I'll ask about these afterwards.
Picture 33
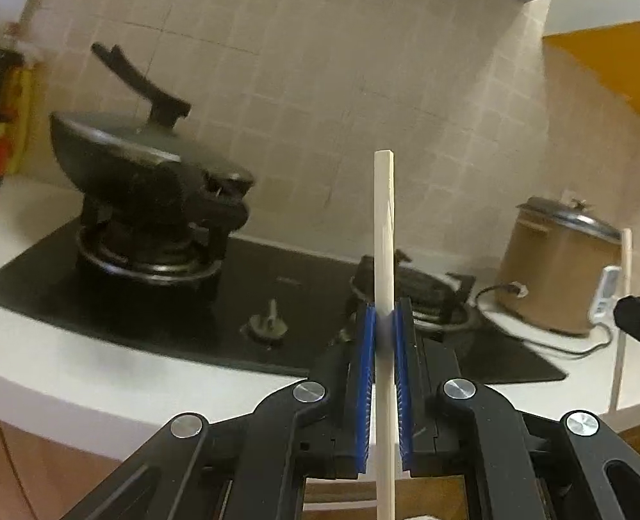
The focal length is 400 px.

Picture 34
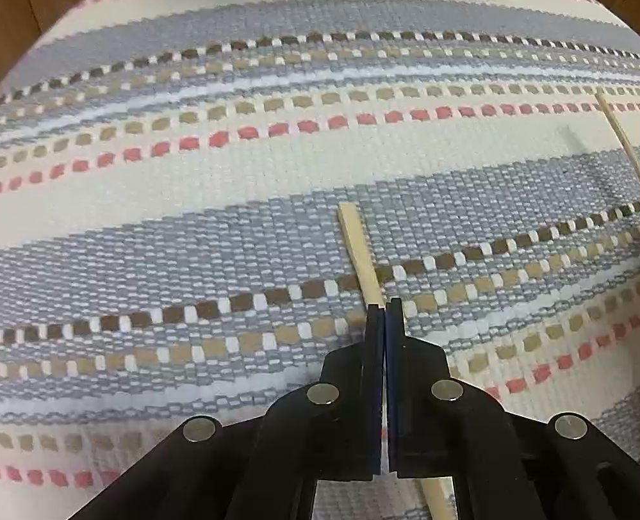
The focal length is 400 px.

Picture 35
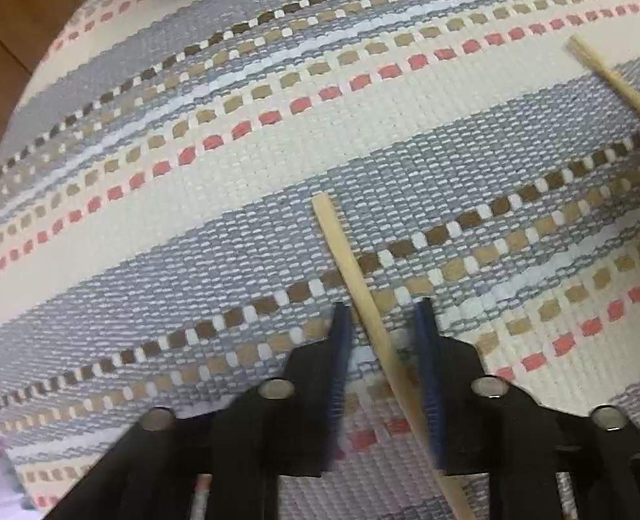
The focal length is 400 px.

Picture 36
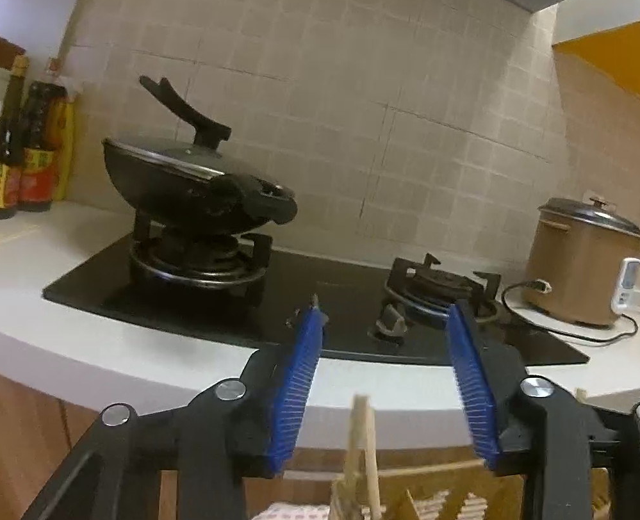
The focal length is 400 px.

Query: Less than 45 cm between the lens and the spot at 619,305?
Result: no
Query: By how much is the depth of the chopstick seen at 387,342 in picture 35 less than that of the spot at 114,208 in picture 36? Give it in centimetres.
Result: 69.3
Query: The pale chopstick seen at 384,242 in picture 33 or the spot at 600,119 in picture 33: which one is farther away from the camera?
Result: spot at 600,119 in picture 33
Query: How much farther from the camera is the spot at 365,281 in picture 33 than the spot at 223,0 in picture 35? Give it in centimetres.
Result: 43.8
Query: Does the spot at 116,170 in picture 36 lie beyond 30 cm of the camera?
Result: yes
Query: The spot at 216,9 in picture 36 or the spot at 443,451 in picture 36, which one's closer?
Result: spot at 443,451 in picture 36
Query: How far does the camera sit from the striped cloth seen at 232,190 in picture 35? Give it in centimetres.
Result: 14.9
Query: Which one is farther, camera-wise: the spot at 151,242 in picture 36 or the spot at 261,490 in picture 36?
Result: spot at 151,242 in picture 36
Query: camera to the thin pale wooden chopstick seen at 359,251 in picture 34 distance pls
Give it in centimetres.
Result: 14.6
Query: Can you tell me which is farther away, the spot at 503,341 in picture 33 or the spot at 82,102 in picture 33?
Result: spot at 82,102 in picture 33
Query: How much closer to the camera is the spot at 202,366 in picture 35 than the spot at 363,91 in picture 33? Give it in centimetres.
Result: 64.3
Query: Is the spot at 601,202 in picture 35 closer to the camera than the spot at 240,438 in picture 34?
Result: no
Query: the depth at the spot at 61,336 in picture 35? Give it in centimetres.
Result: 15.3
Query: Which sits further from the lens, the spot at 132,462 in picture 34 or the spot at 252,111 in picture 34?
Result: spot at 252,111 in picture 34
